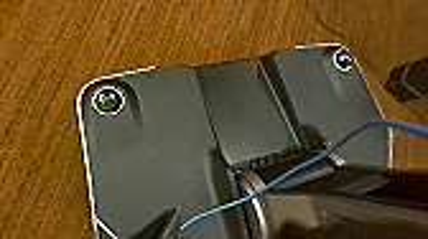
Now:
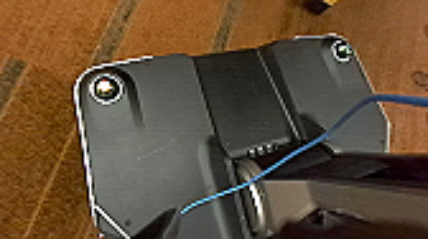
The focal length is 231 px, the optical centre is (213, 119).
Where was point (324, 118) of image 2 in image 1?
[327, 128]
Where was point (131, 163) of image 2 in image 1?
[133, 176]
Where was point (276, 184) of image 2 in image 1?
[279, 199]
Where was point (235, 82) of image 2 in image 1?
[237, 93]
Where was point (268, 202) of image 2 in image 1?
[271, 215]
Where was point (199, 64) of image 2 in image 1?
[202, 75]
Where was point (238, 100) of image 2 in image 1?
[240, 111]
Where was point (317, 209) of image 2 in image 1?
[320, 224]
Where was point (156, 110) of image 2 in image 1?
[158, 122]
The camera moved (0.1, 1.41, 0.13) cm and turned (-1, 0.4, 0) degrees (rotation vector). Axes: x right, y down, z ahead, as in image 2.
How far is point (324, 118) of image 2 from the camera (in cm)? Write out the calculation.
In image 1: (327, 128)
Lens distortion: small
Without the rotation = (327, 128) rotated by (1, -0.4, 0) degrees = (325, 124)
Shift in y = 124 - 118 = 6 px, too small to triangulate
Estimated depth: about 50.8 cm
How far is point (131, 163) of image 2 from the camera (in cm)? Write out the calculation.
In image 1: (133, 176)
Lens distortion: small
Without the rotation = (133, 176) rotated by (1, -0.4, 0) degrees = (132, 172)
Shift in y = 172 - 163 = 9 px, too small to triangulate
Estimated depth: about 40.0 cm
